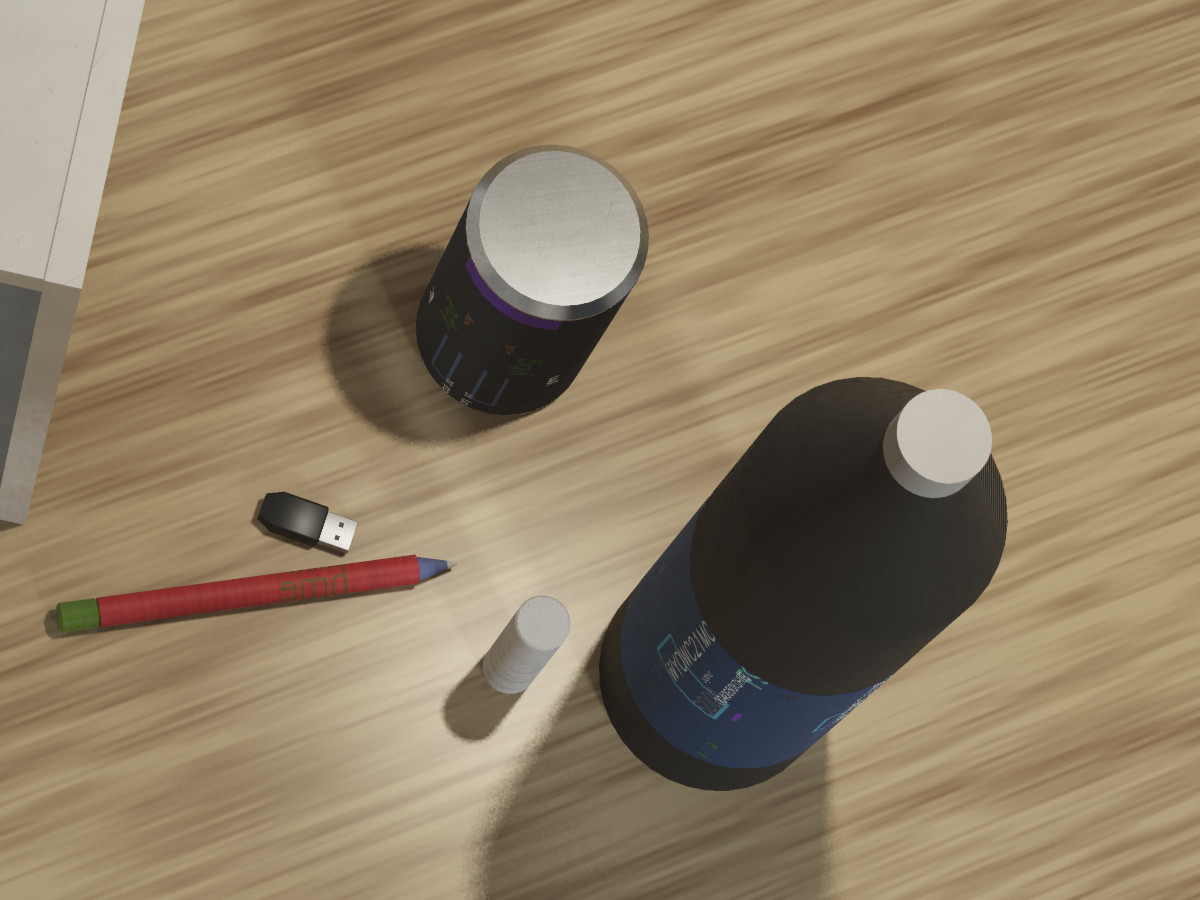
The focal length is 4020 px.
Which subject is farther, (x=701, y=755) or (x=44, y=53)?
(x=701, y=755)

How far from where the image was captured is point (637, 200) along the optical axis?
143.1 centimetres

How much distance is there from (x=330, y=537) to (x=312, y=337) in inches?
3.17

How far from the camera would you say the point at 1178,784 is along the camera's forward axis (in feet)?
5.041

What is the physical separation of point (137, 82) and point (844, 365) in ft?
0.961

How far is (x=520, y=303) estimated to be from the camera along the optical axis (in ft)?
4.629

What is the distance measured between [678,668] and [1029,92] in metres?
0.336

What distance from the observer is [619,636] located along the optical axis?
1470mm

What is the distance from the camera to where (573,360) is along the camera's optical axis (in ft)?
4.828

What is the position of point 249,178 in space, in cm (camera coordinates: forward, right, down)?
(153.2, -13.4, -10.3)

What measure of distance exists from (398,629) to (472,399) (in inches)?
3.60

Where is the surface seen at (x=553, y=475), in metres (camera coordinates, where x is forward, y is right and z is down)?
(1.522, -0.018, 0.010)

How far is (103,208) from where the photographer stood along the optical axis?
59.72 inches

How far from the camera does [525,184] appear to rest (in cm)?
142.2

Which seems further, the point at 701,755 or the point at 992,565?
the point at 701,755

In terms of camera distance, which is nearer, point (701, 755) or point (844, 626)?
point (844, 626)

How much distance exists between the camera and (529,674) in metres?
1.466
